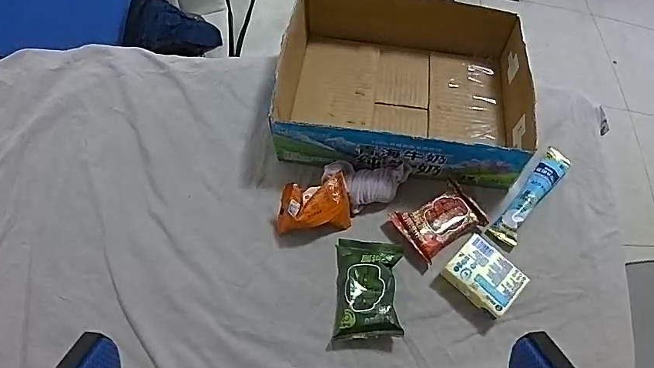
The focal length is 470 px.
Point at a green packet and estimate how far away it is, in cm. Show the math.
Position in the image: (367, 293)
Edge pixels: (336, 292), (395, 295)
Size in pixels = √((395 − 336)² + (295 − 292)²) = 59 px
Real size ≈ 6.4 cm
Distance from the camera = focal length × real size / size in pixels = 470 × 6.4 / 59 = 51.0 cm
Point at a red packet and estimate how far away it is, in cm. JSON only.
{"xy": [438, 220], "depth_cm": 55.8}
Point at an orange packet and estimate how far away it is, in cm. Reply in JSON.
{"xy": [311, 209], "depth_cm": 53.6}
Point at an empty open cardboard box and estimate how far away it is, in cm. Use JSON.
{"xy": [404, 81], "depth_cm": 66.4}
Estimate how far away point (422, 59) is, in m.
0.686
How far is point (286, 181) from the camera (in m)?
0.576
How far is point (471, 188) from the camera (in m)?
0.588
